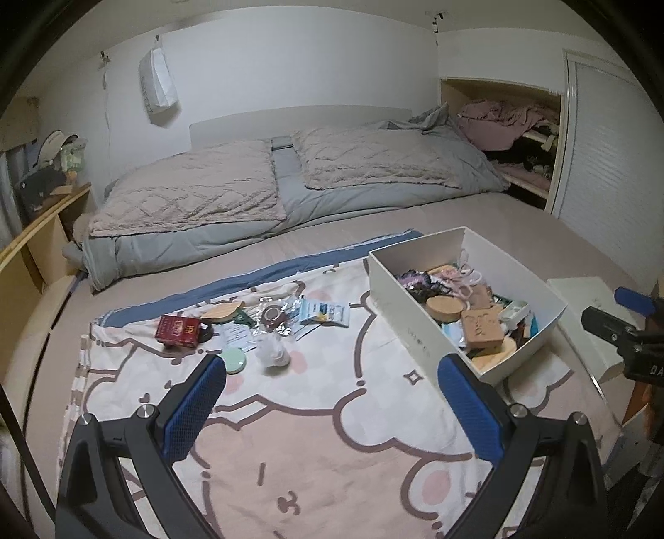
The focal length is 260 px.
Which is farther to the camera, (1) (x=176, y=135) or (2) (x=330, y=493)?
(1) (x=176, y=135)

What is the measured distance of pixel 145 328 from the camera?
0.441 metres

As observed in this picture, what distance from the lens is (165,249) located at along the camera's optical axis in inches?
25.77

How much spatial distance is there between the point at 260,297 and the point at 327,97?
1.031m

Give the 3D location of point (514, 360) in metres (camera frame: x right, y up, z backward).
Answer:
(0.262, -0.108, -0.282)

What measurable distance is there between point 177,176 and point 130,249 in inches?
12.43

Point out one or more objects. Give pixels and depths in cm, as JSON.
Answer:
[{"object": "round mint-green disc", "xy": [233, 360], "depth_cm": 40.5}, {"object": "red packet", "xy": [177, 331], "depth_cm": 41.7}, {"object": "cartoon blanket", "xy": [316, 440], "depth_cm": 29.9}]

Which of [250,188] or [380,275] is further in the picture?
[250,188]

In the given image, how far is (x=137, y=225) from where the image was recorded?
0.610 metres

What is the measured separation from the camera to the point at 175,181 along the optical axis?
71.0 centimetres

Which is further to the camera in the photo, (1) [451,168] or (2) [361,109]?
(2) [361,109]

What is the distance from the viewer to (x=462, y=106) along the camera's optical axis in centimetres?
114.5

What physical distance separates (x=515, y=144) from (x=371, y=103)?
775mm

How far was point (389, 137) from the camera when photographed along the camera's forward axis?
962 millimetres

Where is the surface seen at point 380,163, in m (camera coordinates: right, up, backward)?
(0.193, 0.461, -0.876)

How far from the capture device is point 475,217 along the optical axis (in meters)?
0.838

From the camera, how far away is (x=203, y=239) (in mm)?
705

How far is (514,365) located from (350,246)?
512mm
